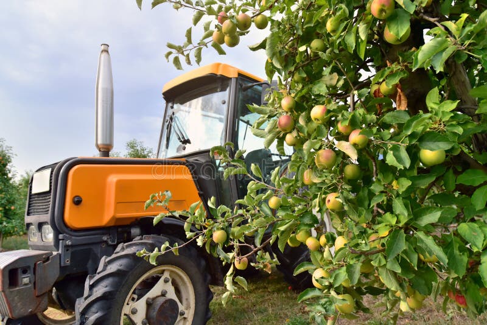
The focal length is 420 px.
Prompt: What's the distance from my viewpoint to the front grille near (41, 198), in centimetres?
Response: around 339.9 cm

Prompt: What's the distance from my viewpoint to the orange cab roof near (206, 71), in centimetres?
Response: around 381.8 cm

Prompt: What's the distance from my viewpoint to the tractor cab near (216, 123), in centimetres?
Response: around 379.3 cm

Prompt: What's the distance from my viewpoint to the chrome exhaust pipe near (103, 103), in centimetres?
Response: around 381.4 cm

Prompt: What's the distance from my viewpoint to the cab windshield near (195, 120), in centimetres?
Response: around 389.3 cm

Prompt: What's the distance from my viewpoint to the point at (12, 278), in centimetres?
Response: around 283.8 cm

